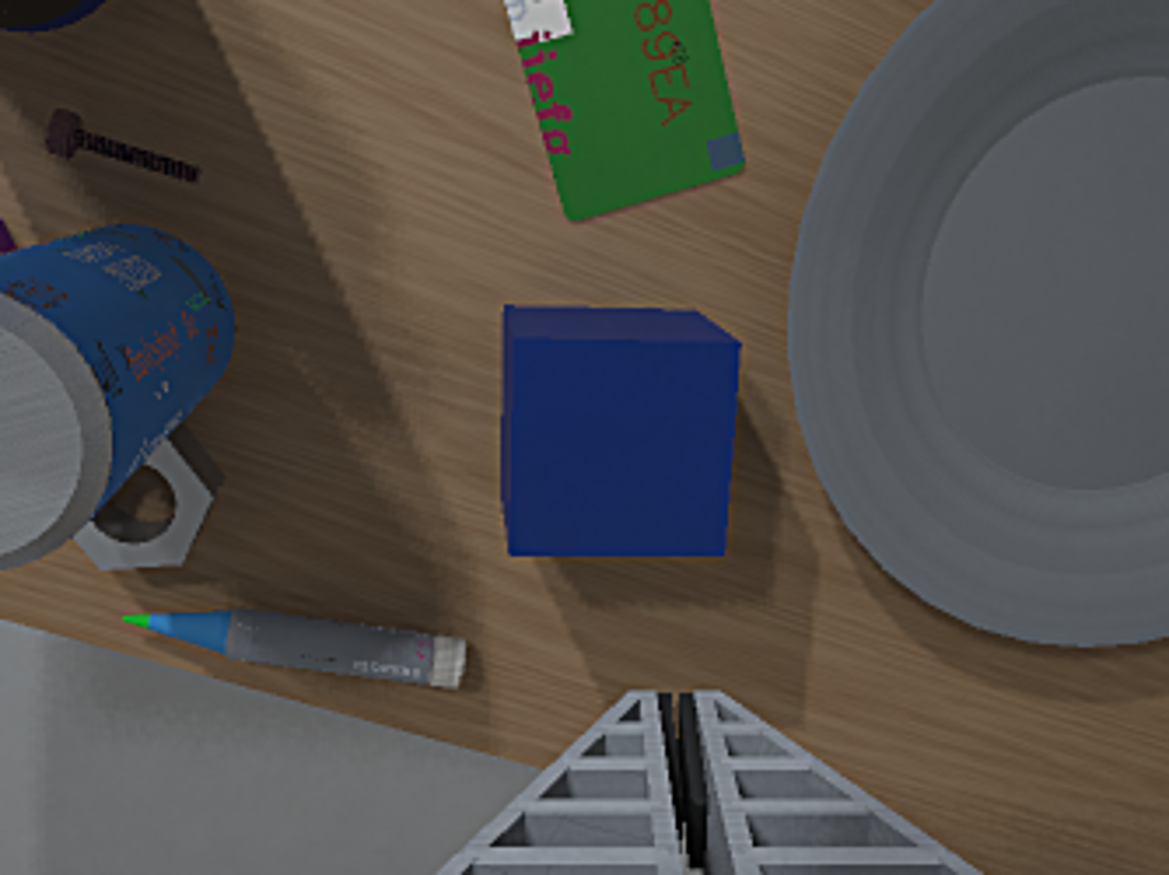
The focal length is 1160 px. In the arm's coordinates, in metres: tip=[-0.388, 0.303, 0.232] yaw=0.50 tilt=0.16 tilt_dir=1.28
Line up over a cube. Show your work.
Cube: pixel (617, 432)
Spot straight below the gripper: (560, 423)
Offset right in the image ≈ 0.014 m
Offset up in the image ≈ -0.003 m
Image right, in the arm's axes = (cos(yaw), sin(yaw)) = (cos(0.50), sin(0.50)) = (0.878, 0.479)
Image up, in the arm's axes = (-sin(yaw), cos(yaw)) = (-0.479, 0.878)
Move = offset right × image right + offset up × image up = 0.014 × (0.878, 0.479) + (-0.003) × (-0.479, 0.878) = (0.014, 0.004) m
New position = tip + move = (-0.388, 0.303) + (0.014, 0.004) = (-0.374, 0.307) m
Distance to move = √(0.014² + 0.004²) = 0.015 m
Already lined up (within 0.02 m)? 0.015 < 0.02, so yes
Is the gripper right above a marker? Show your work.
Marker: pixel (316, 645)
Spot straight below the gripper: (560, 423)
Offset right in the image ≈ -0.070 m
Offset up in the image ≈ -0.077 m
Image right, in the arm's axes = (cos(yaw), sin(yaw)) = (cos(0.50), sin(0.50)) = (0.878, 0.479)
Image up, in the arm's axes = (-sin(yaw), cos(yaw)) = (-0.479, 0.878)
Move = offset right × image right + offset up × image up = -0.070 × (0.878, 0.479) + (-0.077) × (-0.479, 0.878) = (-0.025, -0.101) m
New position = tip + move = (-0.388, 0.303) + (-0.025, -0.101) = (-0.413, 0.202) m
Distance to move = √((-0.025)² + (-0.101)²) = 0.104 m
Lined up (within 0.02 m)? 0.104 ≥ 0.02, so no
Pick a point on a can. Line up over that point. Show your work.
Can: pixel (8, 393)
Spot straight below the gripper: (560, 423)
Offset right in the image ≈ -0.101 m
Offset up in the image ≈ 0.027 m
Image right, in the arm's axes = (cos(yaw), sin(yaw)) = (cos(0.50), sin(0.50)) = (0.878, 0.479)
Image up, in the arm's axes = (-sin(yaw), cos(yaw)) = (-0.479, 0.878)
Move = offset right × image right + offset up × image up = -0.101 × (0.878, 0.479) + 0.027 × (-0.479, 0.878) = (-0.102, -0.025) m
New position = tip + move = (-0.388, 0.303) + (-0.102, -0.025) = (-0.490, 0.278) m
Distance to move = √((-0.102)² + (-0.025)²) = 0.105 m
Already lined up (within 0.02 m)? 0.105 ≥ 0.02, so no
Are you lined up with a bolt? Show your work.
Bolt: pixel (71, 138)
Spot straight below the gripper: (560, 423)
Offset right in the image ≈ -0.123 m
Offset up in the image ≈ 0.068 m
Image right, in the arm's axes = (cos(yaw), sin(yaw)) = (cos(0.50), sin(0.50)) = (0.878, 0.479)
Image up, in the arm's axes = (-sin(yaw), cos(yaw)) = (-0.479, 0.878)
Move = offset right × image right + offset up × image up = -0.123 × (0.878, 0.479) + 0.068 × (-0.479, 0.878) = (-0.141, 0.001) m
New position = tip + move = (-0.388, 0.303) + (-0.141, 0.001) = (-0.529, 0.304) m
Distance to move = √((-0.141)² + 0.001²) = 0.141 m
Lined up (within 0.02 m)? 0.141 ≥ 0.02, so no
